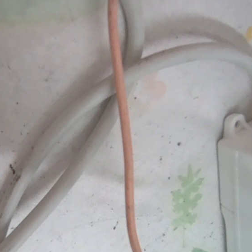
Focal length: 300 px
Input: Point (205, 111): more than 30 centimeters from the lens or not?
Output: No
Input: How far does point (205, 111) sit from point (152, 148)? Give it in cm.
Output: About 3.4 centimeters
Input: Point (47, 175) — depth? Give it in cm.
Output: About 12.6 centimeters
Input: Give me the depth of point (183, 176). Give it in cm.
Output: About 17.0 centimeters
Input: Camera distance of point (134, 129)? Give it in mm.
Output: About 146 millimeters
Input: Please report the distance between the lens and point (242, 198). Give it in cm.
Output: About 17.4 centimeters
